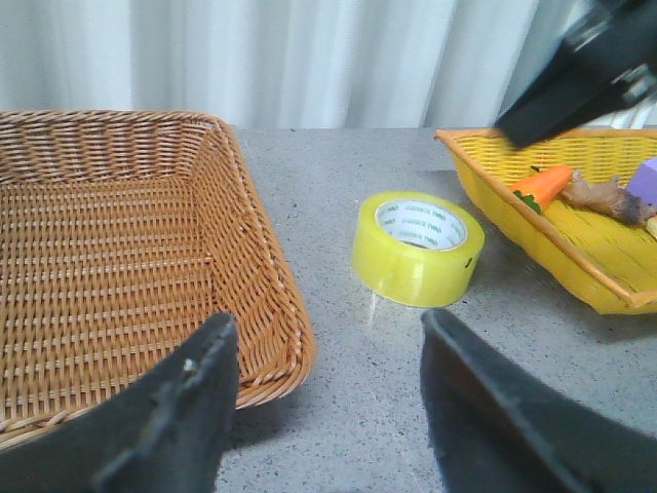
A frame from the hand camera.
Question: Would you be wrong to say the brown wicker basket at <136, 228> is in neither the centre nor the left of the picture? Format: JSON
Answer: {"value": "yes"}

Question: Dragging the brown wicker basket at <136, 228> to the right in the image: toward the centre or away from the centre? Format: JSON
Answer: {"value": "toward the centre"}

